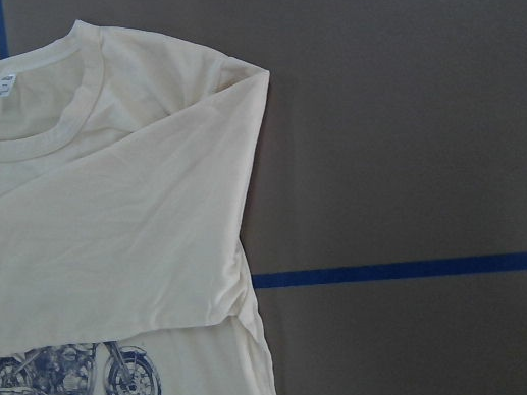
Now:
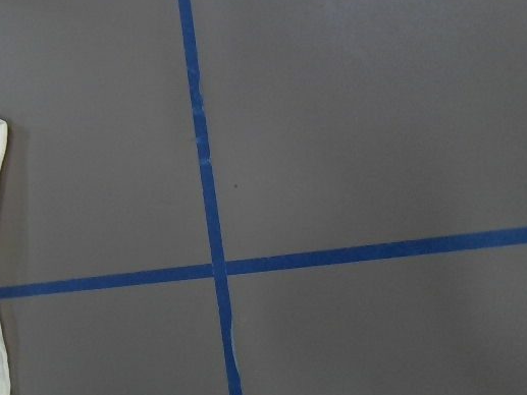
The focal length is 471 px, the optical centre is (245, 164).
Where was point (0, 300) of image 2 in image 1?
[258, 291]
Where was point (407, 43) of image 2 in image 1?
out of view
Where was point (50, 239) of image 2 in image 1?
[329, 216]
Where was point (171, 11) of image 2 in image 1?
out of view
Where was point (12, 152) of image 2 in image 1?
[270, 107]
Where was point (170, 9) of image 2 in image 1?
out of view
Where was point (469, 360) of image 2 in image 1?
out of view
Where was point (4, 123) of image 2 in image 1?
[265, 72]
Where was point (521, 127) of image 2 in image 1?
out of view
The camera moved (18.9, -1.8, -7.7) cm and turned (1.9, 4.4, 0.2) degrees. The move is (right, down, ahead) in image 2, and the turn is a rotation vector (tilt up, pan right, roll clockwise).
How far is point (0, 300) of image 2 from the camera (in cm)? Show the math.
In image 1: (258, 291)
Lens distortion: small
Without the rotation = (258, 291) rotated by (-1.9, -4.4, -0.2) degrees = (222, 308)
Shift in x = 222 − 0 = 222 px
Pixels from centre = 222 − 245 = -23 px
Depth = (focal length × move right − pixels from centre × move ahead) ÷ shift = (471 × 18.9 − (-23) × (-7.7)) ÷ 222 = (8901.9 − 177.1) ÷ 222 = 8724.8 ÷ 222 = 39.3 cm
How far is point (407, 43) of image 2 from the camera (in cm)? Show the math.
In image 1: out of view, so can't triangulate
Estimated depth ≈ 30.7 cm
